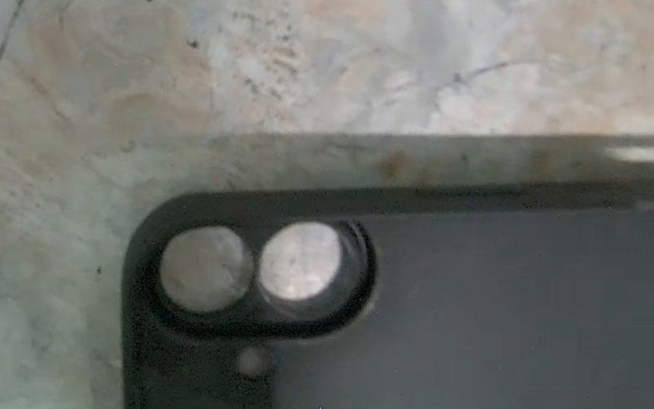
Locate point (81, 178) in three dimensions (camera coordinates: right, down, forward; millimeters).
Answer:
(-42, -4, 90)

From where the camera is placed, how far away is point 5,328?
3.65 inches

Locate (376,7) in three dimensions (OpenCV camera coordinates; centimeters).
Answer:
(0.7, -3.1, 9.8)

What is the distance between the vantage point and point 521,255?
11.7 centimetres

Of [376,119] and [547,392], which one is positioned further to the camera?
[547,392]

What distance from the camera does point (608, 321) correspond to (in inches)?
4.96

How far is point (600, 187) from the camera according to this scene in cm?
11.8

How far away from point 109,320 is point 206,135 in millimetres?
37

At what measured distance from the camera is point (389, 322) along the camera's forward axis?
113mm

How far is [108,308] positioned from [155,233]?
0.056ft

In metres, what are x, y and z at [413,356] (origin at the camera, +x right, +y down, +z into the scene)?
(0.013, 0.025, 0.117)

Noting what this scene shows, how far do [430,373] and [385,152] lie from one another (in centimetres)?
4.0

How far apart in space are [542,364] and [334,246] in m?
0.045

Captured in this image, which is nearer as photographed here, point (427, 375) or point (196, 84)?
point (196, 84)

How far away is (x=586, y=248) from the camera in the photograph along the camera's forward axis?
4.73 inches

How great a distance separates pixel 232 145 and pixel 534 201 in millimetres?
53

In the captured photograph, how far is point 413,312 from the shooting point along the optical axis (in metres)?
0.114

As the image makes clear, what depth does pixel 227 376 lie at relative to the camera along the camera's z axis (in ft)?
0.349

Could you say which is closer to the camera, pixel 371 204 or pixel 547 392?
pixel 371 204

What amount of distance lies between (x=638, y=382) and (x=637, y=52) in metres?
0.057

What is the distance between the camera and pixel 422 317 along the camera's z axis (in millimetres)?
115
